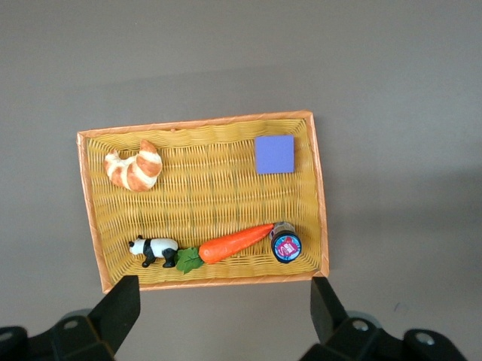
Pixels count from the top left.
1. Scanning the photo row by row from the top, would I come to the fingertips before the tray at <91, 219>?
No.
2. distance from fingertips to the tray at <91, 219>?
Roughly 41.0 cm.
